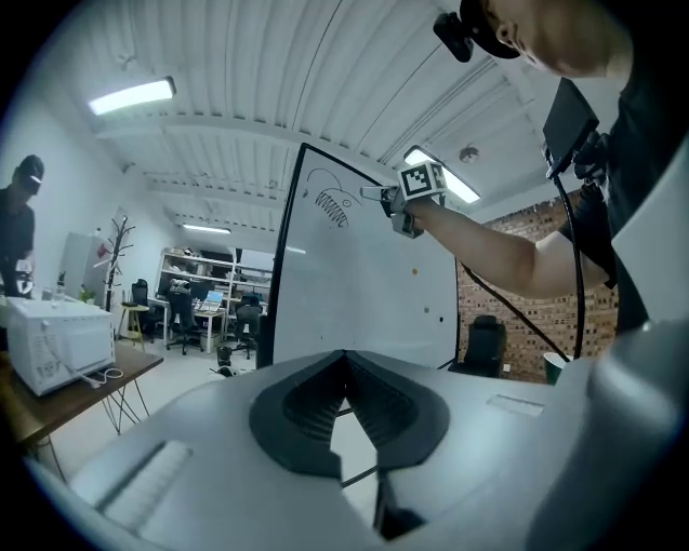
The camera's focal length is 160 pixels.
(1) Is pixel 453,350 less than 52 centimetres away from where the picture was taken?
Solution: No
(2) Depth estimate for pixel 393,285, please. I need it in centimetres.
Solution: 63.6 centimetres
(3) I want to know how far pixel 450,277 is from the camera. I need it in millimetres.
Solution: 991 millimetres
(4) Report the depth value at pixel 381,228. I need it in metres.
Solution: 0.636 metres
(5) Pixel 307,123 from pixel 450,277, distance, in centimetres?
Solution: 197.2 centimetres
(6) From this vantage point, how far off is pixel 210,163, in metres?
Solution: 1.726 metres
